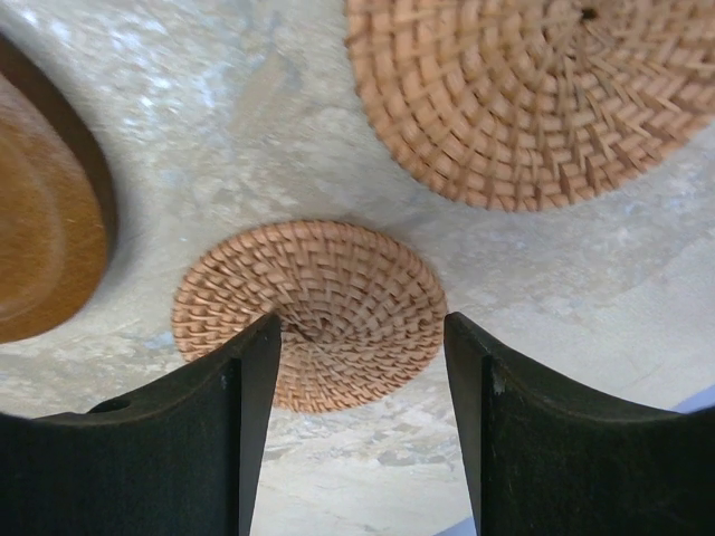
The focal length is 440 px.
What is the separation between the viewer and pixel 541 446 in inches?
2.68

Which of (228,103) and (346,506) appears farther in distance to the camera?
(346,506)

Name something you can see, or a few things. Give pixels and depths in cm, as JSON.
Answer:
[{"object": "wooden coasters", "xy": [45, 223], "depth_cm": 11.5}]

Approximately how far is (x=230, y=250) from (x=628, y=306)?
0.509ft

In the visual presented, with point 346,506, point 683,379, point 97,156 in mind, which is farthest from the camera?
point 346,506

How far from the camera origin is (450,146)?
0.117 meters

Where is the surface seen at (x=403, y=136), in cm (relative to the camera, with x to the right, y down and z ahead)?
(1.0, -3.6, 11.4)

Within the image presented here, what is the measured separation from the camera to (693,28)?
103mm

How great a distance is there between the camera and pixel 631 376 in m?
0.212

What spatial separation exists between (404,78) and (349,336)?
0.306ft

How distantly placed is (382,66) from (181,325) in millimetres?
108

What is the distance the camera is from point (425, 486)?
27.0cm

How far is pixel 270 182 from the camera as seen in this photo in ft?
0.408

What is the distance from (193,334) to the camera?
155 mm

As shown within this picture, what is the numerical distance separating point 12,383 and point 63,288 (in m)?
0.075

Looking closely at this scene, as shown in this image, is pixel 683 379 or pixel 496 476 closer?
pixel 496 476

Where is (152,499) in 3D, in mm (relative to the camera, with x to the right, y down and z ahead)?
(-32, 33, 64)

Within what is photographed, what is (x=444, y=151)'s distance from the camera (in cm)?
11.8
